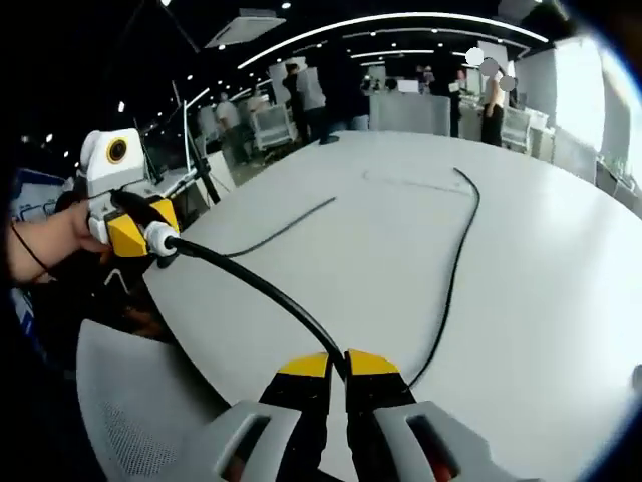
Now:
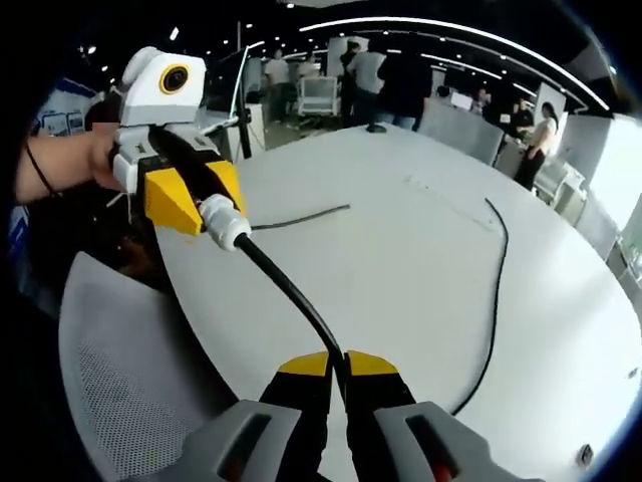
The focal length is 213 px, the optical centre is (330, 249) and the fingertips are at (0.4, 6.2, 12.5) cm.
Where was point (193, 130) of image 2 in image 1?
[143, 184]
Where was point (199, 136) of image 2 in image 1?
[147, 187]
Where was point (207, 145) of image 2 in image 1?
[153, 192]
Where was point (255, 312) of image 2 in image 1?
[246, 328]
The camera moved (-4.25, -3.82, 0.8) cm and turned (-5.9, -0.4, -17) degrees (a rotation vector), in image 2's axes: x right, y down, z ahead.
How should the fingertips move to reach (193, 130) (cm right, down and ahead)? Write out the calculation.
Match in image 1: (143, 184)
Lens distortion: too large to triangulate
Depth ≈ 14.0 cm
Right of the camera ≈ -12.4 cm
Down from the camera ≈ -10.8 cm
Offset = (right, down, depth) - fingertips = (-12.4, -10.8, 14.0) - (0.4, 6.2, 12.5) = (-12.8, -17.0, 1.5) cm
Between the fingers? no
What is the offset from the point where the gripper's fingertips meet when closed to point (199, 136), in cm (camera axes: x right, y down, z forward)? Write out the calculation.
Match in image 1: (147, 187)
Lens distortion: too large to triangulate
Depth ≈ 14.0 cm
Right of the camera ≈ -11.5 cm
Down from the camera ≈ -9.9 cm
Offset = (right, down, depth) - fingertips = (-11.5, -9.9, 14.0) - (0.4, 6.2, 12.5) = (-11.9, -16.1, 1.5) cm
Between the fingers? no
